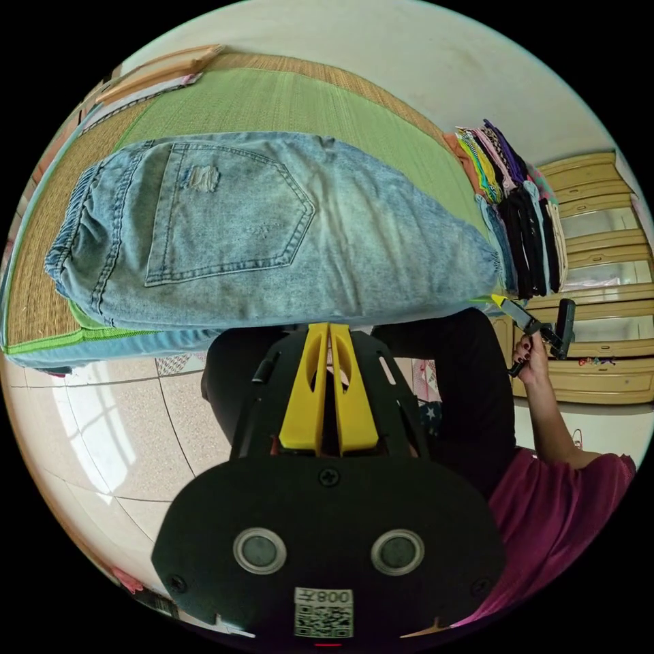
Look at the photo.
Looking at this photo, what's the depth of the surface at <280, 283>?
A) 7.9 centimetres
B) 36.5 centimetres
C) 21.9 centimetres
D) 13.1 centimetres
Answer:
B
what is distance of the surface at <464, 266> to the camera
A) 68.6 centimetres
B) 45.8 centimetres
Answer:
A
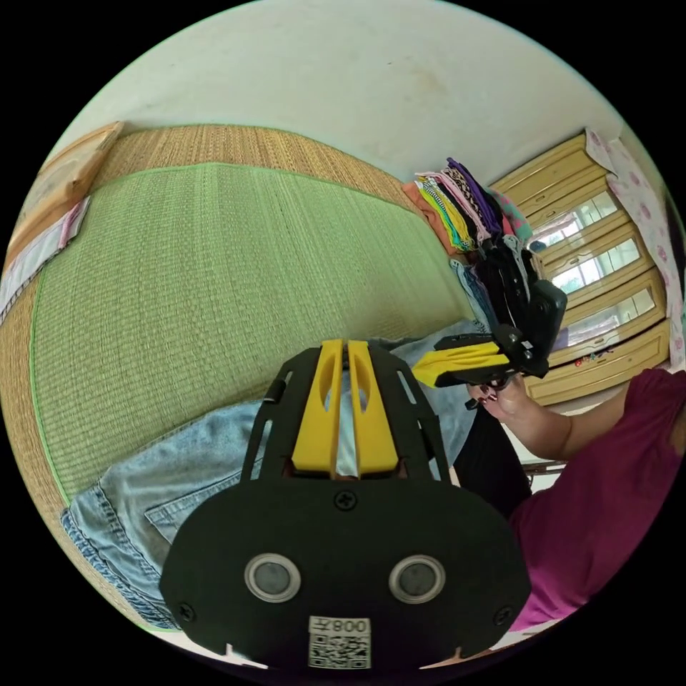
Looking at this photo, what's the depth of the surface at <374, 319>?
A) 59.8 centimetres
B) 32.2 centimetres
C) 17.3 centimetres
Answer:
A
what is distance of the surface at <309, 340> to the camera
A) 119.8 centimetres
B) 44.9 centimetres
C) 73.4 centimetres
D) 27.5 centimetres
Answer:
B
